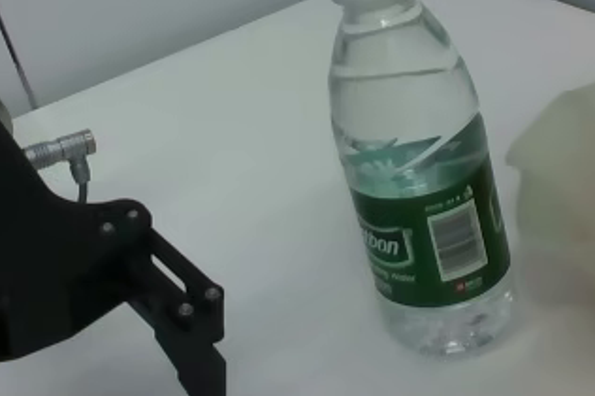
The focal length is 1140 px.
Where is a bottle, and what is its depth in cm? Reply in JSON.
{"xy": [418, 178], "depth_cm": 44.6}
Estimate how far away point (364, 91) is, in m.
0.445
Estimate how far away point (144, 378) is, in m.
0.531
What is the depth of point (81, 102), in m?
0.874
